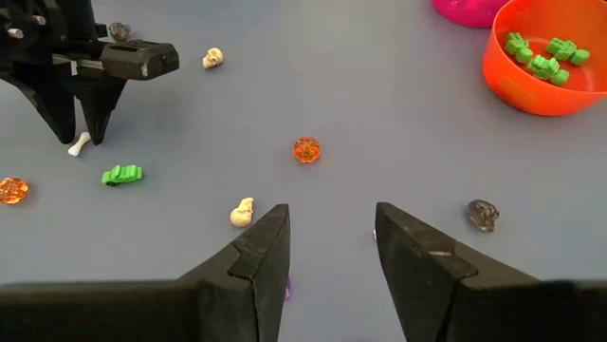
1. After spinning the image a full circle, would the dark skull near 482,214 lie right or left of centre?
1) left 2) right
2
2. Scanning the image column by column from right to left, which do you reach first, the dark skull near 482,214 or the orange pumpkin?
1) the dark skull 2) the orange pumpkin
1
